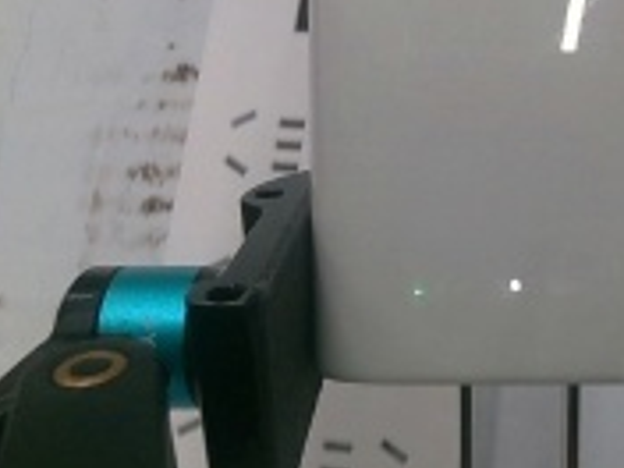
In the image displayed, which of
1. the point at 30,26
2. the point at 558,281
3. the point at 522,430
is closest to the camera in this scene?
the point at 558,281

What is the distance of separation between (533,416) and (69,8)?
0.686 ft

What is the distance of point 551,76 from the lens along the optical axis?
7.1 centimetres

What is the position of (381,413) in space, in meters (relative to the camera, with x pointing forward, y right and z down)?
(0.194, 0.018, 0.045)

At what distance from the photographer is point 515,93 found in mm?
71

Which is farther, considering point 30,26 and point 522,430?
point 30,26

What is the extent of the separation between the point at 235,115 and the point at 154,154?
0.05 meters

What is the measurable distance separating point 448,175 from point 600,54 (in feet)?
0.06

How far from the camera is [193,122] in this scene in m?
0.23

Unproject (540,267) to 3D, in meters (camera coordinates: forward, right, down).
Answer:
(0.073, 0.023, 0.003)

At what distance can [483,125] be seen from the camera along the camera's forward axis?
0.07 meters

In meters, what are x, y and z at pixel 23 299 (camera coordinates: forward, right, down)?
(0.264, -0.090, 0.021)

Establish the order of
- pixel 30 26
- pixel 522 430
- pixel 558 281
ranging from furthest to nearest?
pixel 30 26
pixel 522 430
pixel 558 281

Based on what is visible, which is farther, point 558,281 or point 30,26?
point 30,26

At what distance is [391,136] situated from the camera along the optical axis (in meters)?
0.07

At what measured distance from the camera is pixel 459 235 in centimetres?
7.4

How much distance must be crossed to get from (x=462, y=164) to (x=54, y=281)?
0.696 ft

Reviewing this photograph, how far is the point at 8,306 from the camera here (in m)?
0.27

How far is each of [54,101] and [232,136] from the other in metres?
0.09

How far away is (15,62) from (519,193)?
252 millimetres

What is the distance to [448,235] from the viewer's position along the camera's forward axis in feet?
0.24

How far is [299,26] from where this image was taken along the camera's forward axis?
22.5 centimetres
